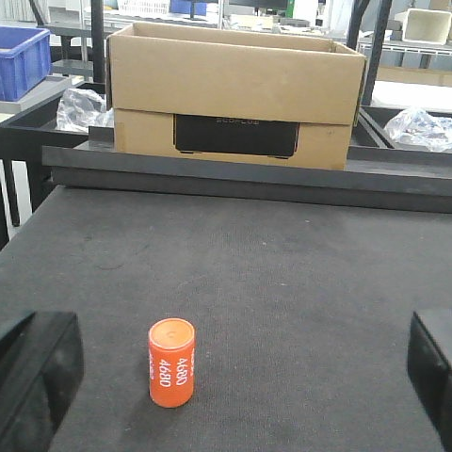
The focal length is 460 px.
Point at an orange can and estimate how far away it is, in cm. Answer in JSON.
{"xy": [171, 336], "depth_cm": 46.3}
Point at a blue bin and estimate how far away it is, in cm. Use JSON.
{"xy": [14, 56], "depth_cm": 139.6}
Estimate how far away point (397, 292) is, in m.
0.699
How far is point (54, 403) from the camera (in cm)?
9.1
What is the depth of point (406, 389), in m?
0.533
